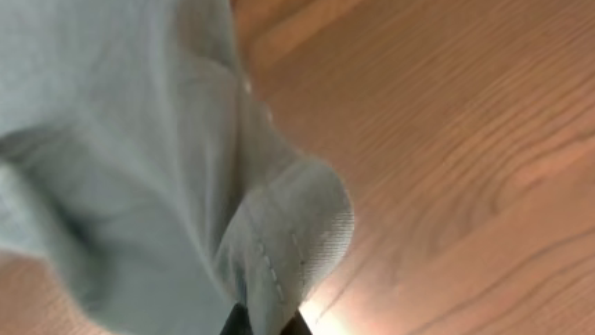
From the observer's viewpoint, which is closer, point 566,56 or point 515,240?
point 566,56

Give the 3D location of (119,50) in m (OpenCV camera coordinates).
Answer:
(-0.099, -0.065, 0.244)

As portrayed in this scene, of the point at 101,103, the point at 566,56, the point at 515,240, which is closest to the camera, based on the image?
the point at 101,103

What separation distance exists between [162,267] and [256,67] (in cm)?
13.8

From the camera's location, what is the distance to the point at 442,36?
29.0 centimetres

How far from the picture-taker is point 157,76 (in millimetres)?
248

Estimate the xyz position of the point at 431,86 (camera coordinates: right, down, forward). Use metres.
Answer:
(0.085, -0.052, 0.297)

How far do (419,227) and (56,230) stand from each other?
9.40 inches

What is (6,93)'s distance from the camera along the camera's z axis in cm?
23.7

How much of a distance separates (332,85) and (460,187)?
118mm

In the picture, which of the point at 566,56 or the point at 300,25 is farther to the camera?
the point at 566,56

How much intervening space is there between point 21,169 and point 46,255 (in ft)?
0.179

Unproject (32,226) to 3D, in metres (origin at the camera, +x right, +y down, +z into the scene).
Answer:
(-0.159, 0.035, 0.256)

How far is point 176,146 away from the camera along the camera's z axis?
25.8cm

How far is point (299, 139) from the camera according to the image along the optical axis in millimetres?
284

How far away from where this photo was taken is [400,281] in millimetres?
328

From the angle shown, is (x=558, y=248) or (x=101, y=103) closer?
(x=101, y=103)

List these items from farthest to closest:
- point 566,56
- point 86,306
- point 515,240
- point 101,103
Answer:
point 515,240 > point 566,56 > point 86,306 > point 101,103

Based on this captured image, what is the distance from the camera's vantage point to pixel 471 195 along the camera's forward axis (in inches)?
12.76

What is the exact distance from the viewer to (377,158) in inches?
11.81

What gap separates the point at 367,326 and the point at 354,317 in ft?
0.042

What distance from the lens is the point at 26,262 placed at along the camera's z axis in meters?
0.262

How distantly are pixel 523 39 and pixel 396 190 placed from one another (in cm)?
12.8
